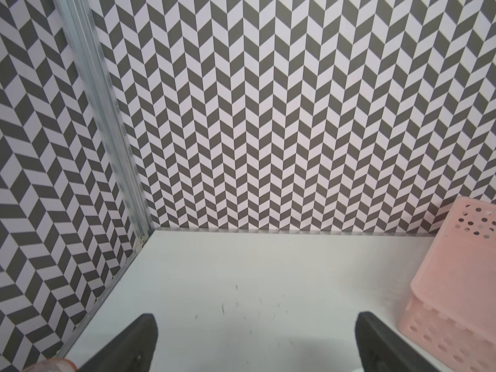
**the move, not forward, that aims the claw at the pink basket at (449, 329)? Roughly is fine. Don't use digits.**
right: twenty-two centimetres; down: thirteen centimetres

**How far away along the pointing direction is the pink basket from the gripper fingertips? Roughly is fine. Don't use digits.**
eight centimetres

